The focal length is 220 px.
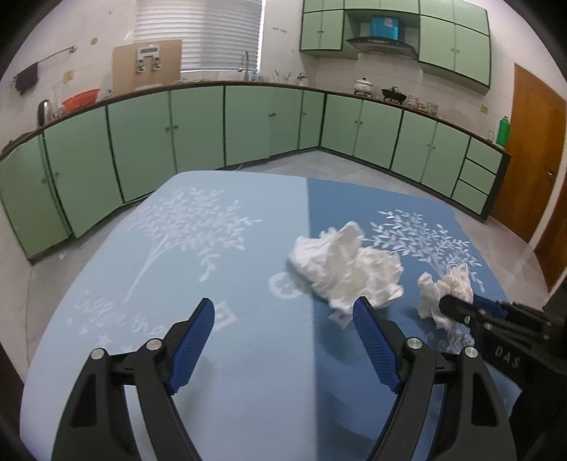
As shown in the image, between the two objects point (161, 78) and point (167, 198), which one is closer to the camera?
point (167, 198)

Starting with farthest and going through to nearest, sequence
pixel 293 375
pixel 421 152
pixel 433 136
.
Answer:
pixel 421 152
pixel 433 136
pixel 293 375

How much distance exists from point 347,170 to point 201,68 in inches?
68.49

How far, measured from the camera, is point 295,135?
2.070 m

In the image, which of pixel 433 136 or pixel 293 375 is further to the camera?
pixel 433 136

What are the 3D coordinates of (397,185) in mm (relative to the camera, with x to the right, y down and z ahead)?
(1095, -537, 1828)

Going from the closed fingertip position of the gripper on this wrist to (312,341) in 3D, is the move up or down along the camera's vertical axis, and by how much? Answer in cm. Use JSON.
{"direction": "down", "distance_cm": 4.3}

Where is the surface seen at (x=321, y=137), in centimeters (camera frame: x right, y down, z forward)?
(46.0, -125.3, 239.2)

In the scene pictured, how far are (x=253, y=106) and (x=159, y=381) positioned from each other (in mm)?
1887

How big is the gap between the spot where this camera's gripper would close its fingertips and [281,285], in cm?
6.6

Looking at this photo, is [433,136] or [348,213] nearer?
[348,213]

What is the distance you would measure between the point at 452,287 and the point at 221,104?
1.699m

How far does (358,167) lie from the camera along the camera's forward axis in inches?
83.18

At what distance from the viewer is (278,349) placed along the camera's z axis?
0.486ft

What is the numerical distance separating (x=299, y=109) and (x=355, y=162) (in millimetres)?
865

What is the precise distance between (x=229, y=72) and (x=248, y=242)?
1.897 m

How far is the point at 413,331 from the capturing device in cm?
15.9

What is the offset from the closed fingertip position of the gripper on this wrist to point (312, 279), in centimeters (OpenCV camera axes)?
(2.6, -0.1, 5.7)

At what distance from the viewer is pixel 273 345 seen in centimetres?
15.0

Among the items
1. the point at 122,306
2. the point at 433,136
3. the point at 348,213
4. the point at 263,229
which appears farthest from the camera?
the point at 433,136

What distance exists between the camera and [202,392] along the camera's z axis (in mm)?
113

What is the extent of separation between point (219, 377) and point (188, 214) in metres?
0.216

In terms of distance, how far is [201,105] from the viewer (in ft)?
4.034

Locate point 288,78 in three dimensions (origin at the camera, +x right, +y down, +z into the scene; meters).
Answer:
(0.062, -2.009, 2.131)

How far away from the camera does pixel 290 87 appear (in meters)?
1.675

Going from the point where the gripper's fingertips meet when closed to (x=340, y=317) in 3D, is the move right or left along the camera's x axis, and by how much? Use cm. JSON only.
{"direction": "right", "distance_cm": 4.8}

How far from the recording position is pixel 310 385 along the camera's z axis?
126 mm
